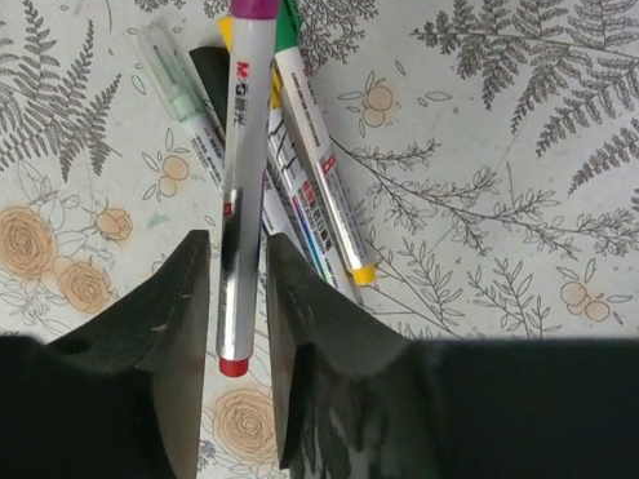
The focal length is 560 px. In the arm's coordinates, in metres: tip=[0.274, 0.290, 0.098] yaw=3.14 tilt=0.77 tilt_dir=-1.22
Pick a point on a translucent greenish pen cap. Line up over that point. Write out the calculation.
Translucent greenish pen cap: pixel (158, 53)
Where the gripper would land: (238, 244)
Offset right in the image ≈ -0.065 m
Offset up in the image ≈ 0.055 m
Image right, in the arm's axes = (cos(yaw), sin(yaw)) = (cos(3.14), sin(3.14)) = (-1.000, 0.002)
Image up, in the arm's axes = (-sin(yaw), cos(yaw)) = (-0.002, -1.000)
Move = offset right × image right + offset up × image up = -0.065 × (-1.000, 0.002) + 0.055 × (-0.002, -1.000) = (0.065, -0.055) m
Goal = tip + move = (0.274, 0.290) + (0.065, -0.055) = (0.339, 0.235) m
Distance to move = √(0.065² + (-0.055)²) = 0.085 m
Lined up to begin with (within 0.02 m)? 0.085 ≥ 0.02, so no
